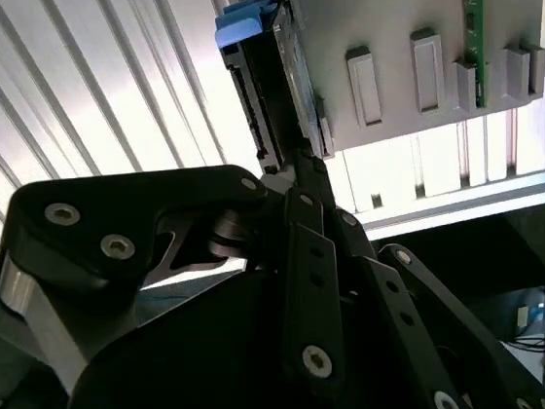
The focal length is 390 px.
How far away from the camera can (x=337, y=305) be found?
0.262 feet

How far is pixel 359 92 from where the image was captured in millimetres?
287

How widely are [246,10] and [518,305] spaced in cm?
115.8

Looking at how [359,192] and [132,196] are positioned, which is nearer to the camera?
[132,196]

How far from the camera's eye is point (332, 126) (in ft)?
1.02

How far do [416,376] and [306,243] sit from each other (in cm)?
3.7

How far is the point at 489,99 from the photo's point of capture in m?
0.29

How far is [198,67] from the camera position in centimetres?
29.7

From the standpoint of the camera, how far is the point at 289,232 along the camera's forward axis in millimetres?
96

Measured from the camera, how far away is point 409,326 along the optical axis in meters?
0.08

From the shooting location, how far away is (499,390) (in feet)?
0.27

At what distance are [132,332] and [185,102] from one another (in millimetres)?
273

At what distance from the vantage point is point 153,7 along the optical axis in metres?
0.28

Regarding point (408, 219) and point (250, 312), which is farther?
point (408, 219)

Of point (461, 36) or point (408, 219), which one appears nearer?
point (461, 36)

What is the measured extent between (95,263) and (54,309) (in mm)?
12

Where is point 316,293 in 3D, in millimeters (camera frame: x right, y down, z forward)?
(9, 18, 80)

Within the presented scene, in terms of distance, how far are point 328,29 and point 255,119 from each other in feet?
0.50

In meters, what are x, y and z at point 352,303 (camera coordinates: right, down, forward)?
(0.020, 0.024, 0.094)

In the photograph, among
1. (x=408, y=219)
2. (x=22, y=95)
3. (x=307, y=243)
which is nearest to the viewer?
(x=307, y=243)

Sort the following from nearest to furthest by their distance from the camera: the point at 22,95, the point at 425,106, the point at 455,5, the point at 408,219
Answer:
the point at 455,5 → the point at 425,106 → the point at 22,95 → the point at 408,219

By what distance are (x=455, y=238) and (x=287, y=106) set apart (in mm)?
1249

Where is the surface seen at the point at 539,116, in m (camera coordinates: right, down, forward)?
(0.216, -0.071, 0.305)
